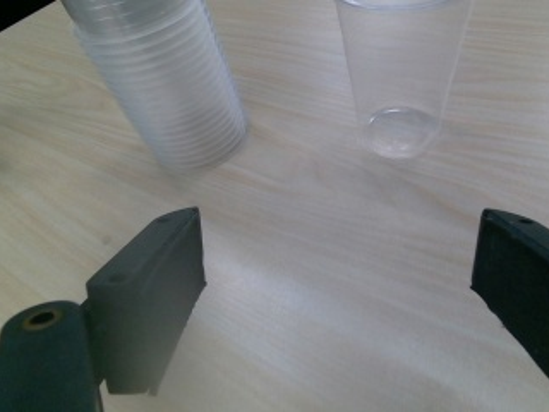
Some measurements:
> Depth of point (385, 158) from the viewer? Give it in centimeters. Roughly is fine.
The depth is 22 cm.
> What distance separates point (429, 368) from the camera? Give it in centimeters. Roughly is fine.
Point (429, 368) sits about 14 cm away.
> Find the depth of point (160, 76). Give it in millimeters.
About 198 mm from the camera.
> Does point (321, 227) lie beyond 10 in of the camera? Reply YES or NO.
NO
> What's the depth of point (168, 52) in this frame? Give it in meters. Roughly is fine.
Close to 0.19 m.
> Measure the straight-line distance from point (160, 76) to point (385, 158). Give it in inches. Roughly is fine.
It comes to 5 in.
